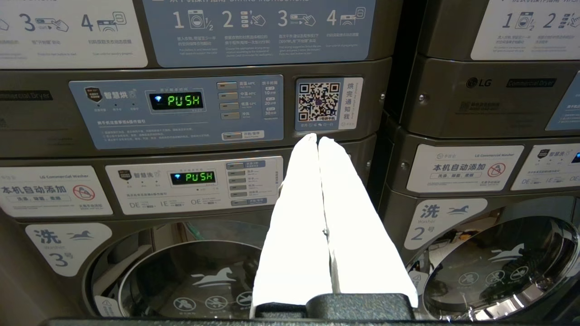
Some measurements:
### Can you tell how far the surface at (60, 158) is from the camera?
0.456 meters

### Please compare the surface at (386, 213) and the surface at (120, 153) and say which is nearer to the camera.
the surface at (120, 153)

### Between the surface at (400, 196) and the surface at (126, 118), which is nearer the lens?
the surface at (126, 118)

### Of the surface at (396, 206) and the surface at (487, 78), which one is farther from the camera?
the surface at (396, 206)

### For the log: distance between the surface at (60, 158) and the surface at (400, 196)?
0.597 meters

